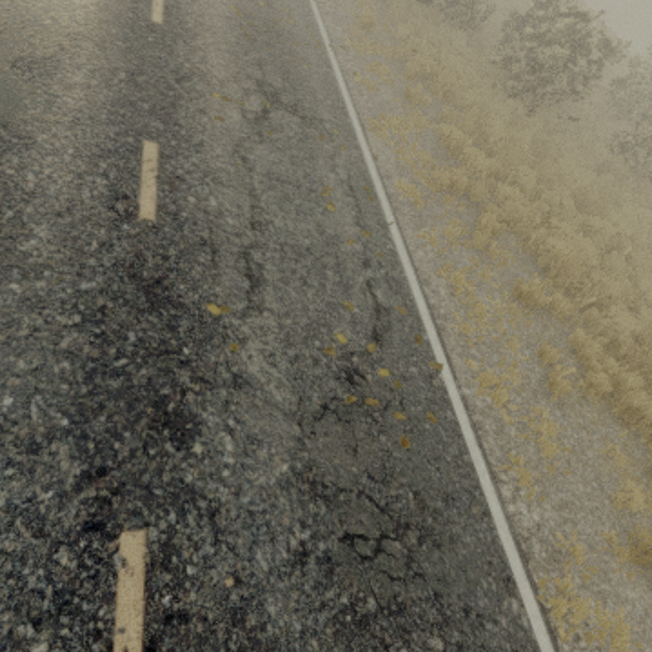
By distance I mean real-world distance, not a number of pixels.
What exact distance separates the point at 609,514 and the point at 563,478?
66cm

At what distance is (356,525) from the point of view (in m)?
5.34

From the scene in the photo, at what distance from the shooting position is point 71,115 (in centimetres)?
721

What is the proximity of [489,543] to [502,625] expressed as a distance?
726 millimetres

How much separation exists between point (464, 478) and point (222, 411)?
2.67 metres

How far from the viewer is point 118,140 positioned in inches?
286

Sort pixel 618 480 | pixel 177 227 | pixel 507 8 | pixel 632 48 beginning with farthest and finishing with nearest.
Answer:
pixel 632 48 → pixel 507 8 → pixel 618 480 → pixel 177 227

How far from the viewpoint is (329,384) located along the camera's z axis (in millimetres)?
6230

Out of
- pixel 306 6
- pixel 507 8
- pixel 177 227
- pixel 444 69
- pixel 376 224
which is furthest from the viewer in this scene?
pixel 507 8

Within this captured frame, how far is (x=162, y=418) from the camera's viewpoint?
5.19m

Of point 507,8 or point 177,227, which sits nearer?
point 177,227

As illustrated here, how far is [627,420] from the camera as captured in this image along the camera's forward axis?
8.37m

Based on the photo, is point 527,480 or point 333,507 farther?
point 527,480

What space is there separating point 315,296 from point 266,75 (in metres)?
5.21

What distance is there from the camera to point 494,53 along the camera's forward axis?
15.9 meters

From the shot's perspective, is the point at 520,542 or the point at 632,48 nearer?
the point at 520,542

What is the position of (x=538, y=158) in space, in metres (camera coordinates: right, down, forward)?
(5.00, -3.95, 13.13)

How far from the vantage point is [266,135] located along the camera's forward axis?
8.78 m

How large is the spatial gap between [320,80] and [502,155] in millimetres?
4144

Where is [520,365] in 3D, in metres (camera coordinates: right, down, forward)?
(2.76, 0.54, 8.17)

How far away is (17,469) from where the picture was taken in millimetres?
4494

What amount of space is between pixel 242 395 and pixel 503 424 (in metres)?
3.47

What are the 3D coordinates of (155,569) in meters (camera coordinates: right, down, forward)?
(-1.22, 1.74, 4.45)
